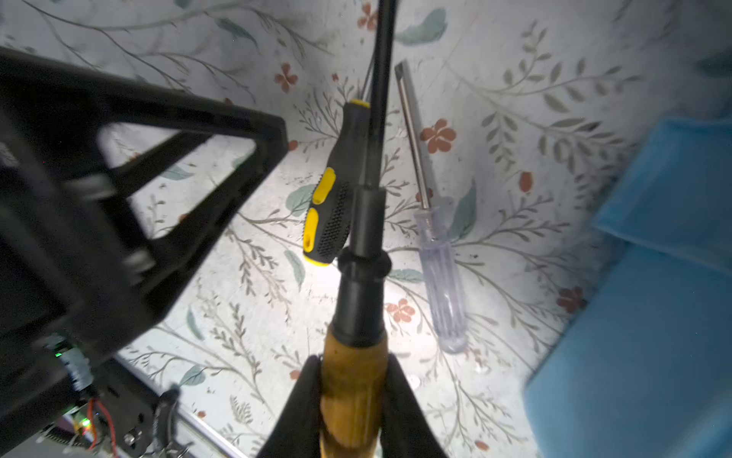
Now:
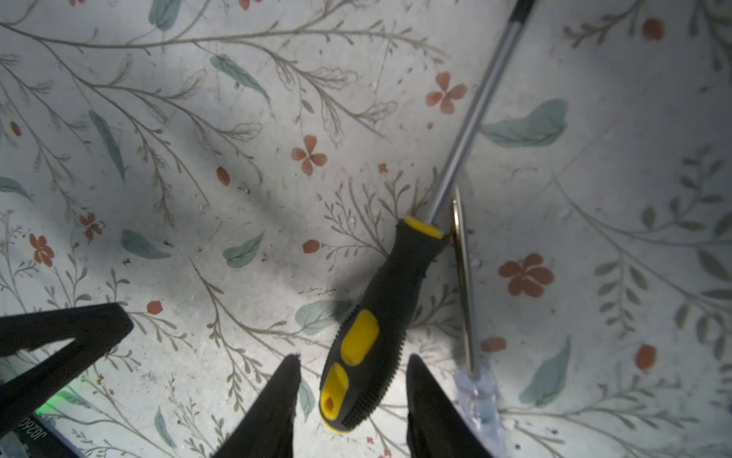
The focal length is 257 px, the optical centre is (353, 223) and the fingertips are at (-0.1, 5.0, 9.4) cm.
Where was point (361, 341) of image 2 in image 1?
[325, 188]
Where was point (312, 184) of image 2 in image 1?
[289, 98]
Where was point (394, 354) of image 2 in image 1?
[349, 194]
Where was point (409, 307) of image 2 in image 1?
[354, 158]
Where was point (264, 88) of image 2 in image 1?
[253, 36]
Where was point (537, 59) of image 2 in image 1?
out of view
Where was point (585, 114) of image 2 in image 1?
[457, 15]
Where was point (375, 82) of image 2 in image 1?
[324, 18]
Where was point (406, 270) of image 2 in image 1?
[351, 135]
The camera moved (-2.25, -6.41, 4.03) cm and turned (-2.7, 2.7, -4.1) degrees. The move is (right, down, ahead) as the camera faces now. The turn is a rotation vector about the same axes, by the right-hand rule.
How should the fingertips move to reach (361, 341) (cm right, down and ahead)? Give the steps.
In image 1: (325, 188)
Lens distortion: small
Corrected for the turn = (325, 188) rotated by (2.7, -2.7, 4.1) degrees = (315, 173)
Shift in y = 173 - 341 = -168 px
Pixels from centre = 173 - 223 = -50 px
Depth = (focal length * move down - pixels from centre * move ahead) / shift = (257 * (-6.41) - (-50) * 4.03) / (-168) = (-1647.37 - (-201.5)) / (-168) = -1445.87 / (-168) = 8.6 cm
Right of the camera ≈ 0.3 cm
Down from the camera ≈ 3.7 cm
Offset = (right, down, depth) - fingertips = (0.3, 3.7, 8.6) - (-0.1, 5.0, 9.4) = (0.4, -1.3, -0.8) cm
Between the fingers? maybe
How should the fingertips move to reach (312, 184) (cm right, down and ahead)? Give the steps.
In image 1: (289, 98)
Lens distortion: small, but non-square pixels can throw off triangulation
Depth by eye ≈ 10.7 cm
Right of the camera = (x - centre x) * depth / focal length = (312 - 353) * 10.7 / 257 = -1.7 cm
Down from the camera = (y - centre y) * depth / focal length = (184 - 223) * 10.7 / 257 = -1.6 cm
Offset = (right, down, depth) - fingertips = (-1.7, -1.6, 10.7) - (-0.1, 5.0, 9.4) = (-1.6, -6.6, 1.3) cm
Between the fingers? no
